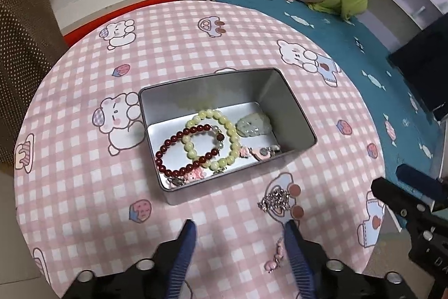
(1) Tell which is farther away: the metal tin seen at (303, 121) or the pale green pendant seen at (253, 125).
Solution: The pale green pendant
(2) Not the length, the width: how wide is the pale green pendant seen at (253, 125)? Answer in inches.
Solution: 1.1 in
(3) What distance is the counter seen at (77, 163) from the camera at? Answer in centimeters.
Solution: 18.4 cm
